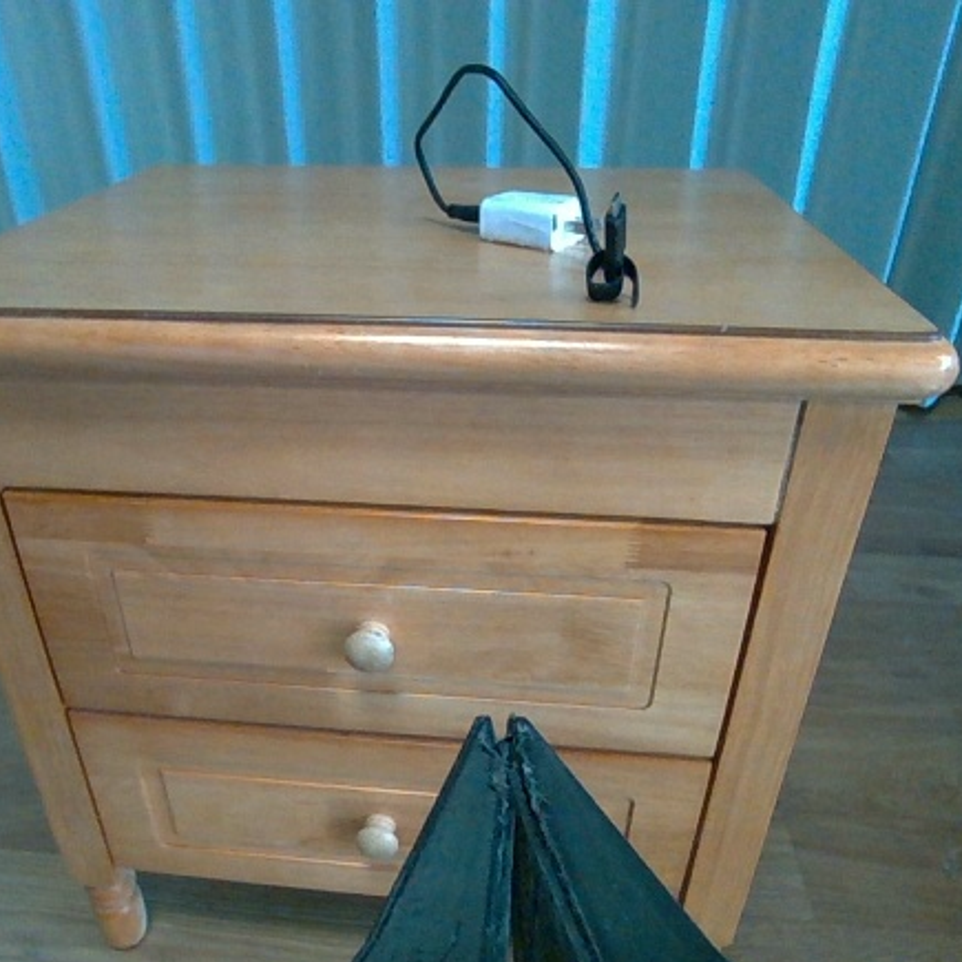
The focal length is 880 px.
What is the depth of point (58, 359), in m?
0.38
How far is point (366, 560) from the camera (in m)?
0.43
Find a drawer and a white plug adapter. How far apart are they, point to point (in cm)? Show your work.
Drawer: pixel (189, 609), depth ≈ 46.2 cm
White plug adapter: pixel (527, 220), depth ≈ 45.7 cm
Difference across the image ≈ 26.9 cm
Depth difference = 46.2 - 45.7 = 0.5 cm
Straight-line distance = √(difference across the image² + depth difference²) = √(26.9² + 0.5²) = 26.9 cm
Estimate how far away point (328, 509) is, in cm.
42.0
